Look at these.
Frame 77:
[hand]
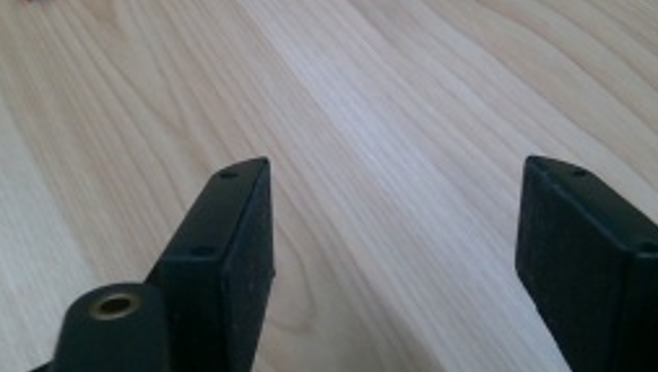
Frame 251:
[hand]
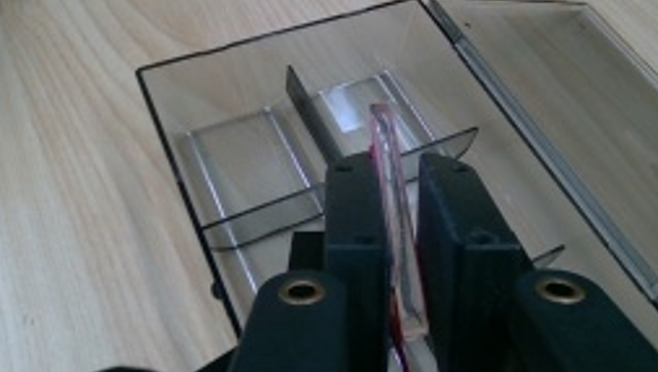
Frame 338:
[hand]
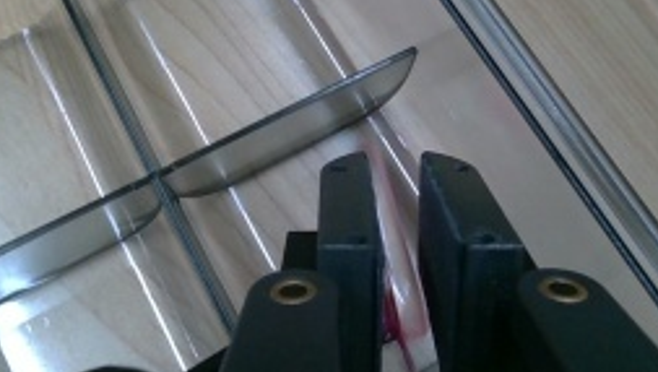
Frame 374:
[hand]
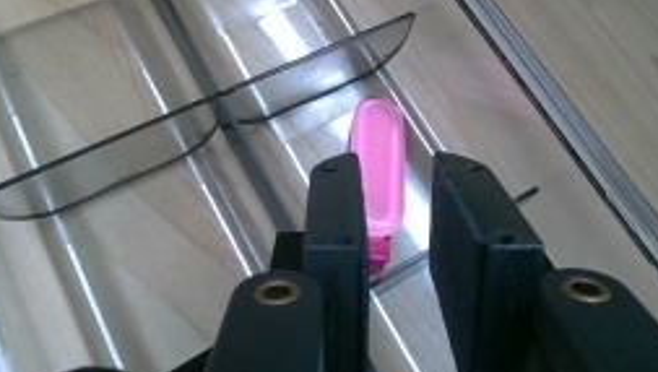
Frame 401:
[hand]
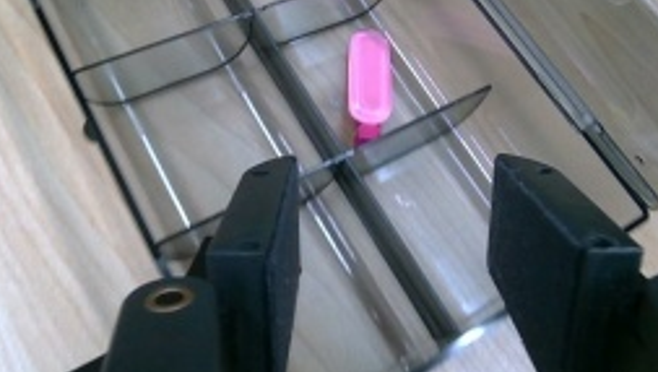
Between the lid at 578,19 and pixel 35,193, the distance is 23 cm.
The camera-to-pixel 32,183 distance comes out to 18 cm.
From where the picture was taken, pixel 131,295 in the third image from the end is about 13 cm away.
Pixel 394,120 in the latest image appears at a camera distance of 21 cm.
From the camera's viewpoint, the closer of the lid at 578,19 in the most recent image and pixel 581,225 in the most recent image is pixel 581,225 in the most recent image.
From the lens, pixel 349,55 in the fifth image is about 21 cm away.
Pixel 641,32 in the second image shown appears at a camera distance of 31 cm.
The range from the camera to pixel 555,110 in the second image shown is 28 cm.
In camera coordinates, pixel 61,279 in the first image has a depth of 14 cm.
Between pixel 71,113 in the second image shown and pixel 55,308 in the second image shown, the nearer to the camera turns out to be pixel 55,308 in the second image shown.
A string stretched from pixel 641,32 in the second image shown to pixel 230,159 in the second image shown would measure 25 cm.
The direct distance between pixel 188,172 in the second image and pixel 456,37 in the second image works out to 13 cm.
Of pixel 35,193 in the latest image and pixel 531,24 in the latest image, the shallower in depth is pixel 35,193 in the latest image.
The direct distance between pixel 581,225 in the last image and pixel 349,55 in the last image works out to 15 cm.
